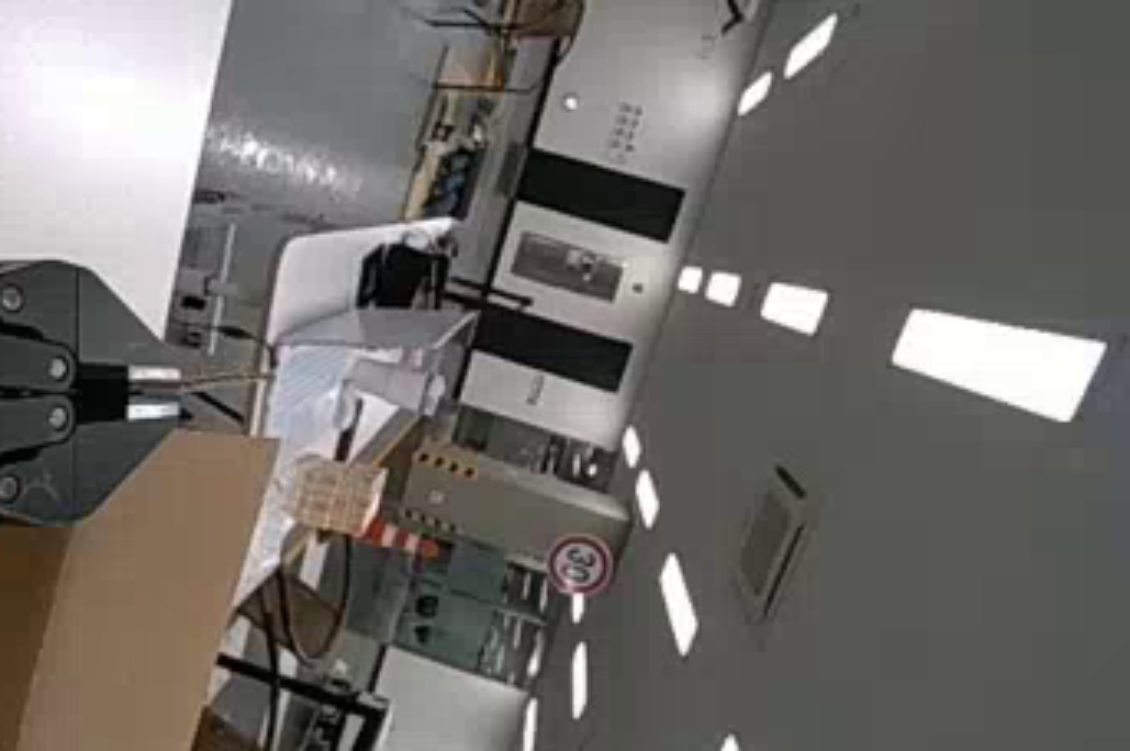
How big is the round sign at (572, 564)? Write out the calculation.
Actual size ≈ 43.7 cm
Edges: (548, 564), (611, 564)
Apparent size = 611 - 548 = 63 px
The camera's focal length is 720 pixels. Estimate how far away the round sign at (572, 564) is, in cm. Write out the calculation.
Distance = focal length · actual size / apparent size = 720 · 43.7 / 63 = 499.4 cm
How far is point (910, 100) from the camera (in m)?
4.255
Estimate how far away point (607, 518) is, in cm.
827.0
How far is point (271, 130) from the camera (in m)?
2.554
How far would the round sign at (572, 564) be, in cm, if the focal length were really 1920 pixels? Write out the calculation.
Distance = focal length · actual size / apparent size = 1920 · 43.7 / 63 = 1331.8 cm
